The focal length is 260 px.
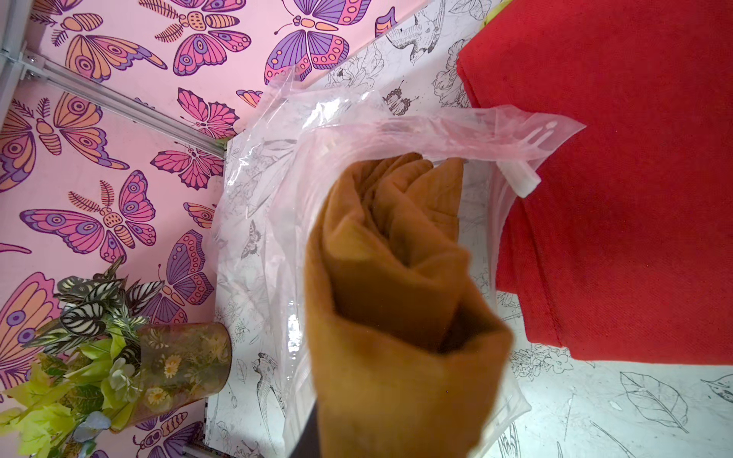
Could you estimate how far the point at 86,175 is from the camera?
1.797ft

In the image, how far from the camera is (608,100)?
17.5 cm

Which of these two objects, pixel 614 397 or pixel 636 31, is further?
pixel 614 397

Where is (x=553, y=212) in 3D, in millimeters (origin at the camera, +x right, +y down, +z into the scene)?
(141, -8, 187)

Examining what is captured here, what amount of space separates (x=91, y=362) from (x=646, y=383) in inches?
30.24

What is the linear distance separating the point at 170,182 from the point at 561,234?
823mm

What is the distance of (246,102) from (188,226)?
346mm

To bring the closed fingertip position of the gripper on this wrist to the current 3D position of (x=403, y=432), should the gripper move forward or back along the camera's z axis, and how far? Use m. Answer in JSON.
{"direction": "back", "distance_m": 0.038}

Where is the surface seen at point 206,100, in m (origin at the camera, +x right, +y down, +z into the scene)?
(-0.386, -0.291, 0.647)

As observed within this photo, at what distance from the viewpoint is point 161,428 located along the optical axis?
1.878 ft

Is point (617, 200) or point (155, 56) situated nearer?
point (617, 200)

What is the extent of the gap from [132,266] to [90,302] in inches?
8.74

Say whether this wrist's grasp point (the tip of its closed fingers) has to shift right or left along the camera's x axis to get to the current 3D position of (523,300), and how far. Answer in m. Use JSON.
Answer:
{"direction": "right", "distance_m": 0.122}

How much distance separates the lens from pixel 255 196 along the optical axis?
0.618m

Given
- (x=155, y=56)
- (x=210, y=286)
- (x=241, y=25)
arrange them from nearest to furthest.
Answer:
(x=241, y=25)
(x=155, y=56)
(x=210, y=286)

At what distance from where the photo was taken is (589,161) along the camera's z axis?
0.178 metres

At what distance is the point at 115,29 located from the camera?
48.0cm

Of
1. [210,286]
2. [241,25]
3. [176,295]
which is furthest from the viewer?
[210,286]

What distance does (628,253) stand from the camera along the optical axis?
0.159 meters

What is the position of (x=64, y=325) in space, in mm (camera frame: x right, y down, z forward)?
(-409, 131, 356)

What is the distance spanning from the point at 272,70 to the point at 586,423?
736mm

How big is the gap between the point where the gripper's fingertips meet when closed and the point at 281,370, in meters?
0.435

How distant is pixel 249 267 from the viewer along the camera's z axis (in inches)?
23.04

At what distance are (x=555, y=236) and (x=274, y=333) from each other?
1.547 ft

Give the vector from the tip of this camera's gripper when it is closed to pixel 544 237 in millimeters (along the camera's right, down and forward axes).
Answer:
(135, -42, 94)

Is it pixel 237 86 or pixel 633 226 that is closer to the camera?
pixel 633 226

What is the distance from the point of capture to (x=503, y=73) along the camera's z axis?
0.220 m
